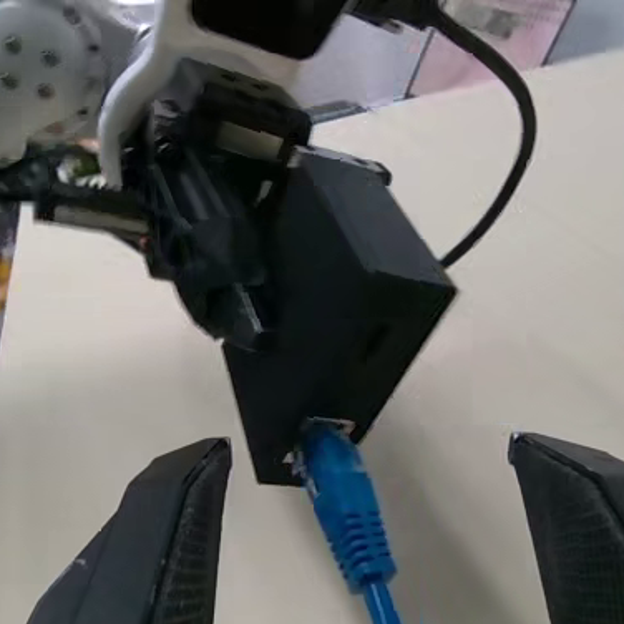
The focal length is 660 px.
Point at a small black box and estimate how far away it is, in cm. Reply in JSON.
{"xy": [364, 291], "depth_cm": 11.2}
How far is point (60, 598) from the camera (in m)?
0.07
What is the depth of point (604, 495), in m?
0.08
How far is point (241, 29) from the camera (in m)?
0.17
